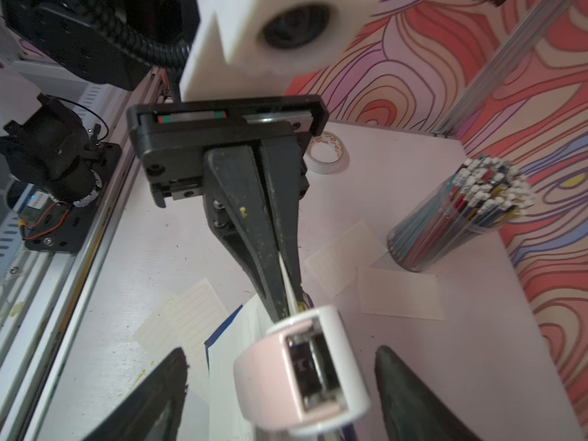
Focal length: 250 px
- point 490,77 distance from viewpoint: 0.550 meters
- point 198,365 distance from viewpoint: 0.318 meters
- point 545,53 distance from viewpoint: 0.471 meters
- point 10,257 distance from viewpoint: 0.331 meters
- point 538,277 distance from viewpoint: 0.458 meters
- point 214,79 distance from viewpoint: 0.104 meters
